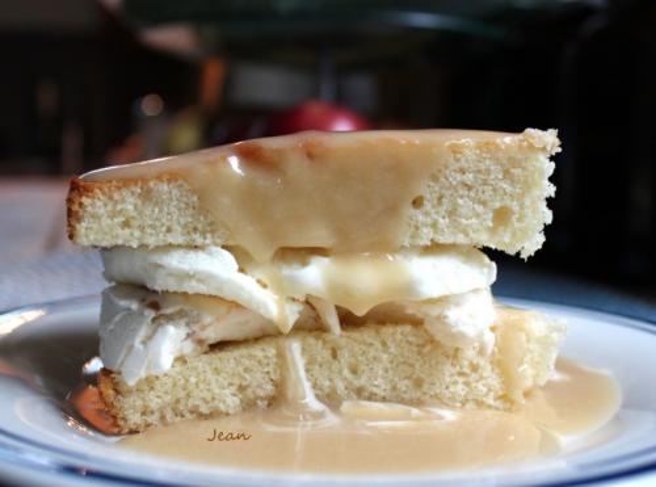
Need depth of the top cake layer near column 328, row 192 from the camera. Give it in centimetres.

25.7

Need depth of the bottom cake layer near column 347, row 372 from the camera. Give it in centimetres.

26.9

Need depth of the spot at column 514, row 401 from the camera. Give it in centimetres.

26.5

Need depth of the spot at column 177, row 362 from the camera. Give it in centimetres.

26.0

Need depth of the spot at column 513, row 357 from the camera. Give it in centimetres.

27.0

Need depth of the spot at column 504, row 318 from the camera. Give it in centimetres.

27.3

